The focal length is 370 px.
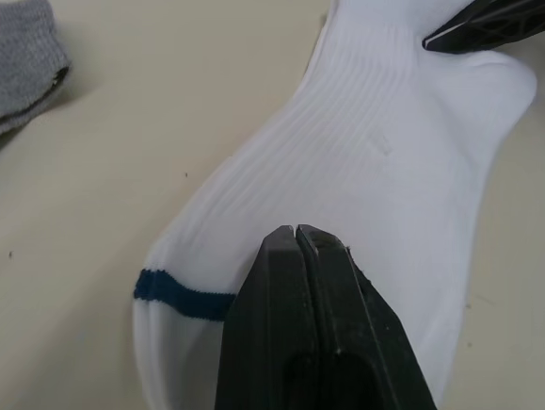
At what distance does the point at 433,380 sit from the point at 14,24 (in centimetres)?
16.7

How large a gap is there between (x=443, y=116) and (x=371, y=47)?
0.150 ft

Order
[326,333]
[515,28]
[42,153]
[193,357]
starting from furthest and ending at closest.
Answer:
[515,28], [42,153], [193,357], [326,333]

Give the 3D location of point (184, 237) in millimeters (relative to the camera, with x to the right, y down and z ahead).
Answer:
(-22, 8, 93)

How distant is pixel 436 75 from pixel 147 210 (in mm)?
133

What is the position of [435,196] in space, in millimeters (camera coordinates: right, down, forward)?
(55, -3, 126)

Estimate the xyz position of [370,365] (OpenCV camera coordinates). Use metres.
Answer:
(0.015, 0.024, 0.056)

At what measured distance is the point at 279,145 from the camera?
12.4 centimetres

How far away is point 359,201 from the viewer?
11.8 cm

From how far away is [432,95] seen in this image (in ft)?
0.507

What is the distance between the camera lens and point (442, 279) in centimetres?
11.2

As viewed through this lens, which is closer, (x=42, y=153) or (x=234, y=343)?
(x=234, y=343)

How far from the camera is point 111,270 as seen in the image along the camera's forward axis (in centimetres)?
9.9

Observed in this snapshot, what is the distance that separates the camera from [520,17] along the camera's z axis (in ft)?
0.539

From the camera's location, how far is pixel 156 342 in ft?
0.262

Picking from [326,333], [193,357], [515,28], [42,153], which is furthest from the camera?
[515,28]

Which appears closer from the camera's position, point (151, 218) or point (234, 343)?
point (234, 343)

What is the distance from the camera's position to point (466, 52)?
17.2 cm

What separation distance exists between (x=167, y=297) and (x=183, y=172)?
0.156 feet

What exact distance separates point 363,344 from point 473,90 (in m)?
0.145

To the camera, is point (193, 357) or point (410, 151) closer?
point (193, 357)

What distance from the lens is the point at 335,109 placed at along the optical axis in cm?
14.0

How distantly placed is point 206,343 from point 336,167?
70 mm
